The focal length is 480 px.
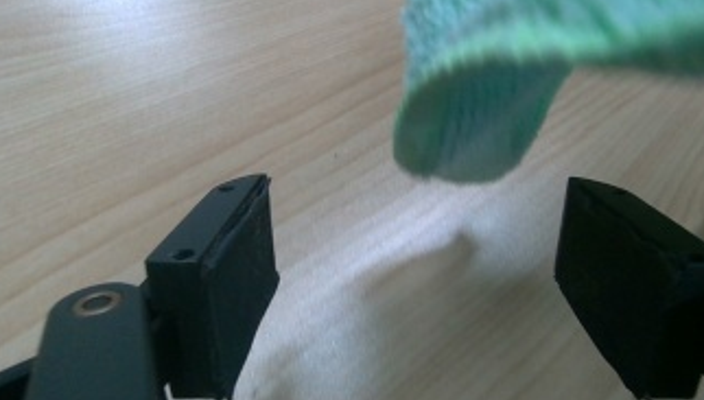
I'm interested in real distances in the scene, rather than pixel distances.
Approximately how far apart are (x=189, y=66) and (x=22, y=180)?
0.236ft

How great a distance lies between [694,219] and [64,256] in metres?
0.21

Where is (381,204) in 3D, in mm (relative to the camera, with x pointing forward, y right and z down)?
(163, 10, 2)

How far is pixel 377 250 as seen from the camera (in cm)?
15.2

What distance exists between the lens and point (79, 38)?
203 mm

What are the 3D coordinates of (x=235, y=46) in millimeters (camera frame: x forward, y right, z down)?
(206, -49, -64)

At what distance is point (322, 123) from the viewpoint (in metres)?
0.18

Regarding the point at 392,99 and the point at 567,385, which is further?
the point at 392,99

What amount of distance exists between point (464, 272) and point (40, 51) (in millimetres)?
184

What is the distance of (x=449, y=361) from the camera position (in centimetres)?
13.2

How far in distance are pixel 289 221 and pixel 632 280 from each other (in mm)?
105

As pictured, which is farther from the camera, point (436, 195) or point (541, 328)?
point (436, 195)

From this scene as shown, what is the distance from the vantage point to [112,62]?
19.6cm

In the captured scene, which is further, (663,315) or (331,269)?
(331,269)

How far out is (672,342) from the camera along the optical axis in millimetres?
70

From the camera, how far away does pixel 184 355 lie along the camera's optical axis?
0.08 metres

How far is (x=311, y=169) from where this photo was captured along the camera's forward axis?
17.0cm
